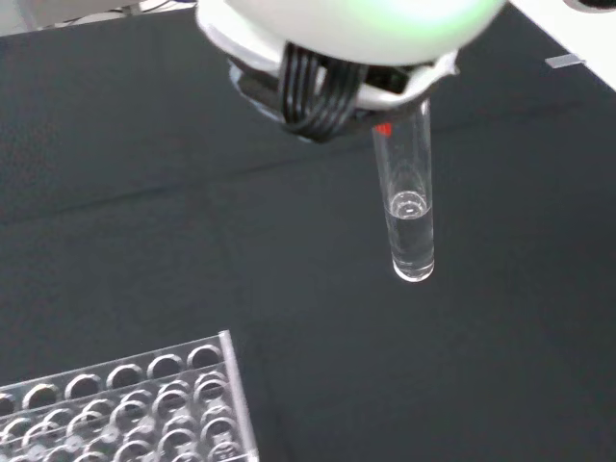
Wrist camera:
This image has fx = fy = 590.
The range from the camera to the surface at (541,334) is 18 inches.
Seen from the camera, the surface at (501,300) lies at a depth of 19 inches.
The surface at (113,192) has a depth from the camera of 22 inches.
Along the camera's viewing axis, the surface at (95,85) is 26 inches out.
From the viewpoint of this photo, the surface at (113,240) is 20 inches away.
